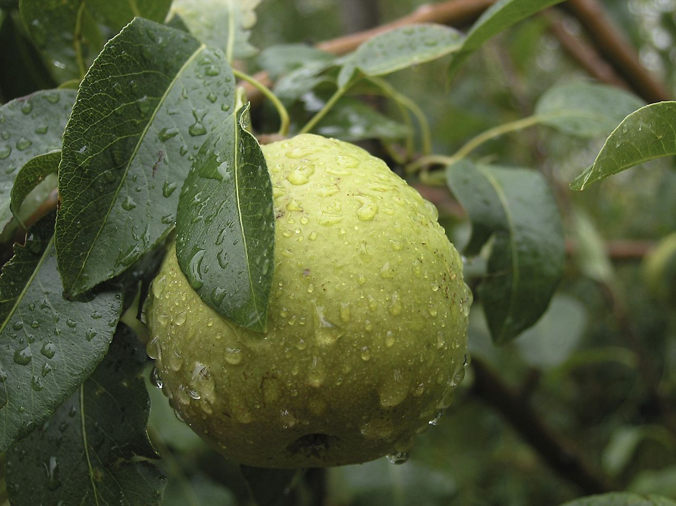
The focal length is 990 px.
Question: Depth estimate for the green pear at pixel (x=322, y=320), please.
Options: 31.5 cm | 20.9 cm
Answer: 20.9 cm

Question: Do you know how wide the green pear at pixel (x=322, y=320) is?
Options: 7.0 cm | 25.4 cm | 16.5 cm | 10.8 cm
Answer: 7.0 cm

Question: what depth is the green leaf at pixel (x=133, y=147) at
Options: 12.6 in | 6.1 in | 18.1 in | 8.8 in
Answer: 8.8 in

